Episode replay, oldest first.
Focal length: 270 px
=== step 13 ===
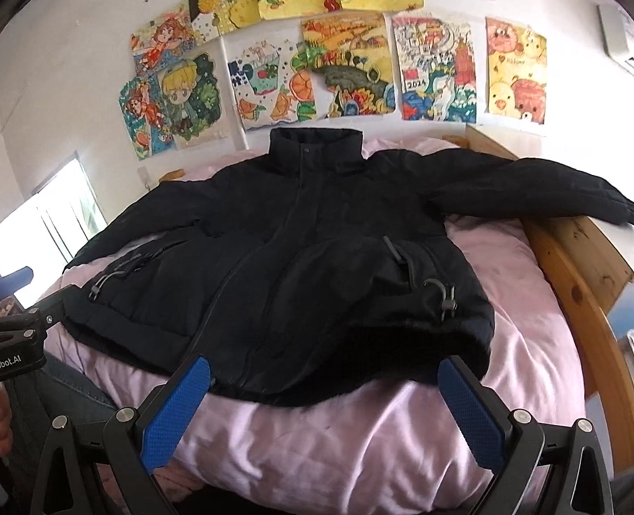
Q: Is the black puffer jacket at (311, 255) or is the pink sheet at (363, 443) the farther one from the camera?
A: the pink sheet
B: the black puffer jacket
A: B
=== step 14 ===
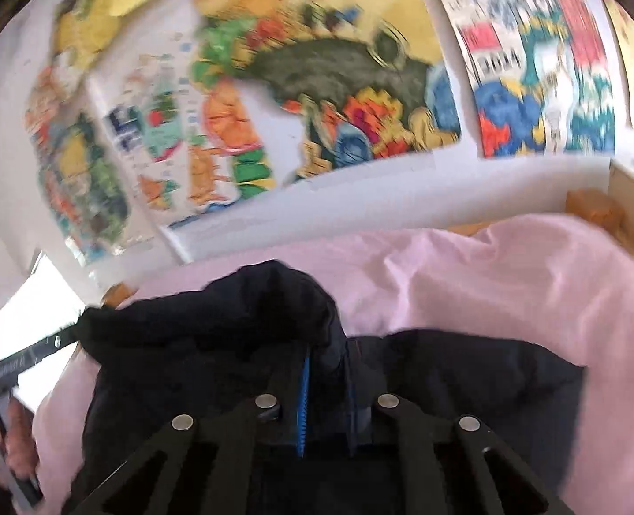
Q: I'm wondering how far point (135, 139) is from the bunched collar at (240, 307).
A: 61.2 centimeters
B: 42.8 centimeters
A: B
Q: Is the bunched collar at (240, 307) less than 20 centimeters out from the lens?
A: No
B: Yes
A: B
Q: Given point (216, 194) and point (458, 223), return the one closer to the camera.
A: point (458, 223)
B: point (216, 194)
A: A
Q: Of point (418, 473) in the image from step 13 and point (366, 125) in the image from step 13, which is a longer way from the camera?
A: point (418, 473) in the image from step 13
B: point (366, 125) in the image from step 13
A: B
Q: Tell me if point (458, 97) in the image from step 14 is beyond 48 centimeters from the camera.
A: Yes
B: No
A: B
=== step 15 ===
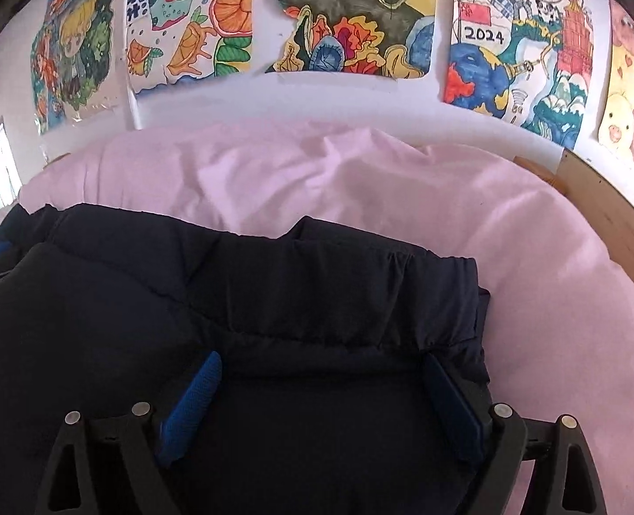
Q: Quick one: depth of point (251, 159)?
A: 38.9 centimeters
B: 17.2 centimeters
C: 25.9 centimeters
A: C
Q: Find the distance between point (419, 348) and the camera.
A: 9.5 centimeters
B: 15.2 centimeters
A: A
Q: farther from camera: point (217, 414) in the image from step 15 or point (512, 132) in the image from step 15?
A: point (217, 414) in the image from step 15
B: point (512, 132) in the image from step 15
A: B
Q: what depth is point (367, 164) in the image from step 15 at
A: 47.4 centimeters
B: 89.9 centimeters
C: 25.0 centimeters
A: C
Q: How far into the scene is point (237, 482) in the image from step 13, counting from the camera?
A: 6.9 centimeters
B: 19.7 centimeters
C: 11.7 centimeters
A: B
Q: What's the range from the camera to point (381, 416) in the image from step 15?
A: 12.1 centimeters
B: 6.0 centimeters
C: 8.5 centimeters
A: C
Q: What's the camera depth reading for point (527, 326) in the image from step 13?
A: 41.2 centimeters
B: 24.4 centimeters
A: B
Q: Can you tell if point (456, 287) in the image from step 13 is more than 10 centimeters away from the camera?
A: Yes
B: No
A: A
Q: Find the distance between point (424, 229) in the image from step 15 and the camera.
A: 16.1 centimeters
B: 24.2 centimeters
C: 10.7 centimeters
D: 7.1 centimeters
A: A
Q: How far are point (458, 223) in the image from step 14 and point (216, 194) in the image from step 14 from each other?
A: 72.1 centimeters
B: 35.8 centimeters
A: B
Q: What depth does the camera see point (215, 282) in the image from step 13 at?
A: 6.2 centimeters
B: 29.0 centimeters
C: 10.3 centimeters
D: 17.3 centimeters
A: B
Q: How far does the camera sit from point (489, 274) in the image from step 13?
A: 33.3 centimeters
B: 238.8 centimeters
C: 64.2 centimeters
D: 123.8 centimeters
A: A
